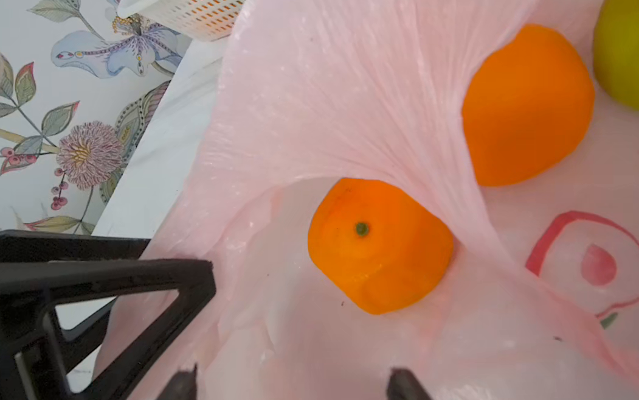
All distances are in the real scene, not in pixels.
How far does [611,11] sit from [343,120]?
0.144 metres

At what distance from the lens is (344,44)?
120 mm

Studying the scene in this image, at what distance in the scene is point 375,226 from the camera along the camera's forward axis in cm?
21.5

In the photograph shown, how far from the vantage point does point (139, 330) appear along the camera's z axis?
17.0 centimetres

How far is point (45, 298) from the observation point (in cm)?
12.2

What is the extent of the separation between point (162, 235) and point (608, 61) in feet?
0.711

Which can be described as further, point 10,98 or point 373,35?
point 10,98

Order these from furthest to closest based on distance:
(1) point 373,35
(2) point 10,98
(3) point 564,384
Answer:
(2) point 10,98 > (3) point 564,384 > (1) point 373,35

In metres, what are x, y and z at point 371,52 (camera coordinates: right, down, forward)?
(0.015, -0.041, 0.119)

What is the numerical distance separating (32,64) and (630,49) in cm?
59.1

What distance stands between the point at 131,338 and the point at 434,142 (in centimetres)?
14.0

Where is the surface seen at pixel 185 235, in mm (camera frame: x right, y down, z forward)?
(-59, 14, 175)

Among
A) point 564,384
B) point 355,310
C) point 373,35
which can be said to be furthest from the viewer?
point 355,310

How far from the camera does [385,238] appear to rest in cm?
21.2

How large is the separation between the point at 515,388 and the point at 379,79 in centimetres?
14.5

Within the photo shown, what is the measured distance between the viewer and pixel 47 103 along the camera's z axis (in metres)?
0.502

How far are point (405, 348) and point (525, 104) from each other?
0.423 feet

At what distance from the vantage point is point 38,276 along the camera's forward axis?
0.394 ft

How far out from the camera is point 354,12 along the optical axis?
115mm

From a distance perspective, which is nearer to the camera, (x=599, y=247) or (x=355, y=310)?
(x=599, y=247)

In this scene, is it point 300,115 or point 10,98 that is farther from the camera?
point 10,98

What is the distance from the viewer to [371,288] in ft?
0.730

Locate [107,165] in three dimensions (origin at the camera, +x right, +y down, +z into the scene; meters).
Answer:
(-0.314, -0.049, 0.575)
